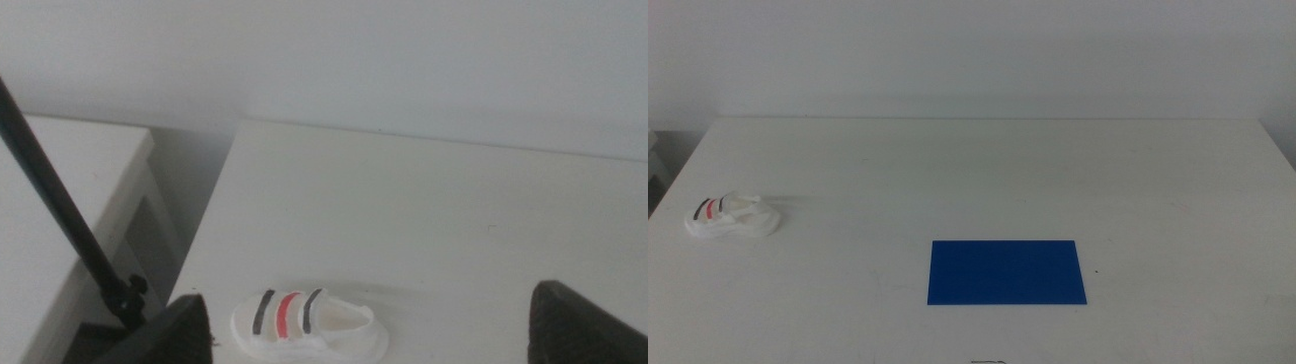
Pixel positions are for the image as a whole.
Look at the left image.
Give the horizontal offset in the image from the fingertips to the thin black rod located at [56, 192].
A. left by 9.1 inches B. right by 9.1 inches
A
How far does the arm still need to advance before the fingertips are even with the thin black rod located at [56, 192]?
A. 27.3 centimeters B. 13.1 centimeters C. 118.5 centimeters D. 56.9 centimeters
A
